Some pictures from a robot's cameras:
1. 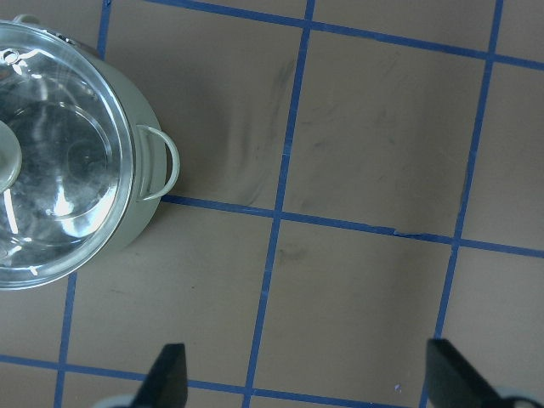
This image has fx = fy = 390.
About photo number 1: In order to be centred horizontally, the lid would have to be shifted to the right.
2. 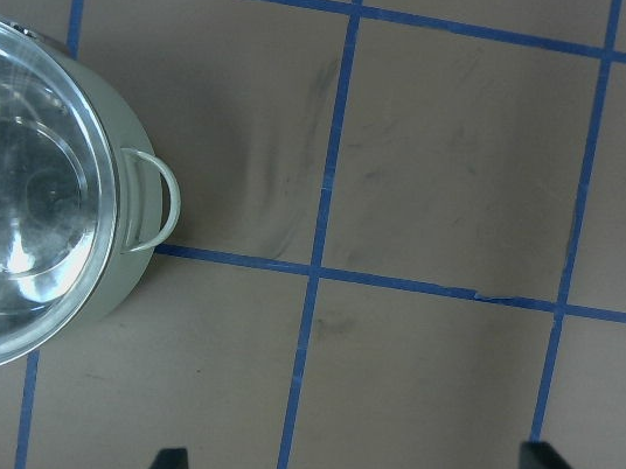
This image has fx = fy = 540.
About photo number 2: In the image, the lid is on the left.
